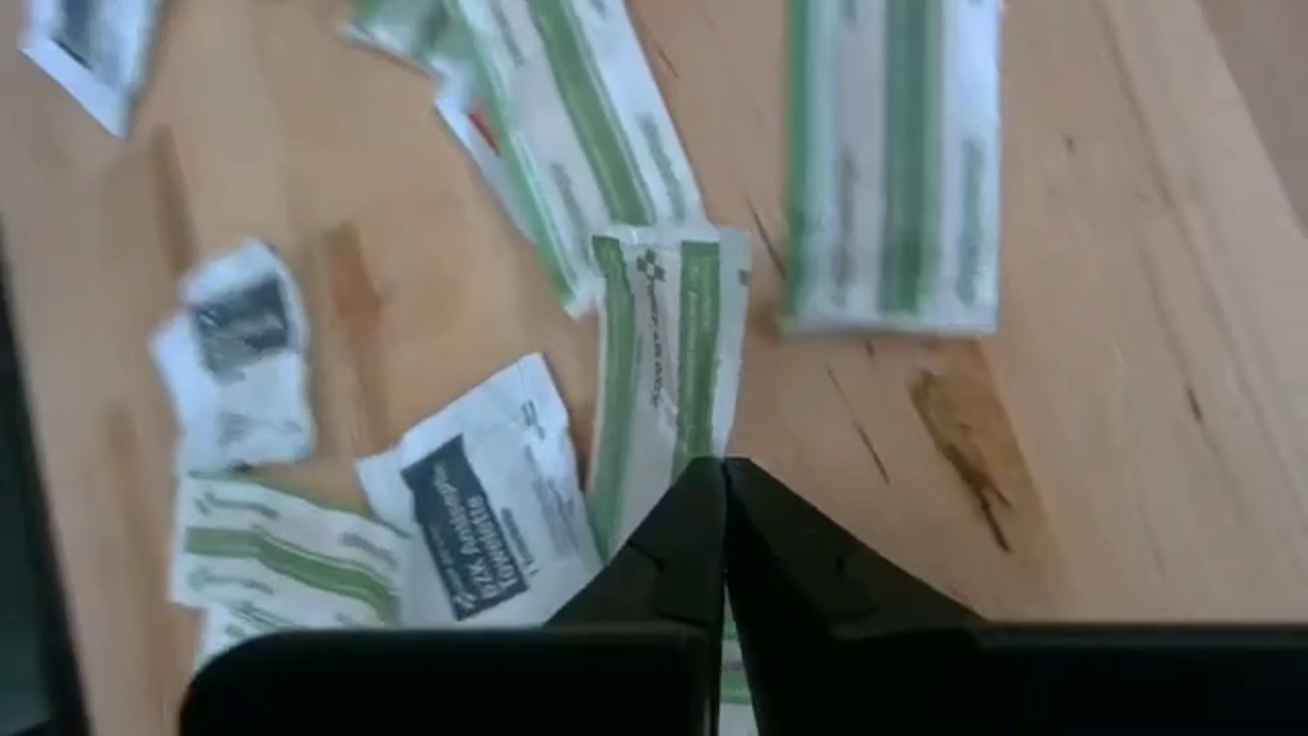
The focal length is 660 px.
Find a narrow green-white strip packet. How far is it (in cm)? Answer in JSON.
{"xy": [896, 146], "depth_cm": 11.2}
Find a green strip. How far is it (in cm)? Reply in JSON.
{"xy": [702, 254], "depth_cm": 12.4}
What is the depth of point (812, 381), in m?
0.118
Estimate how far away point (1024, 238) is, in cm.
10.5
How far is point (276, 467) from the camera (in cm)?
16.6
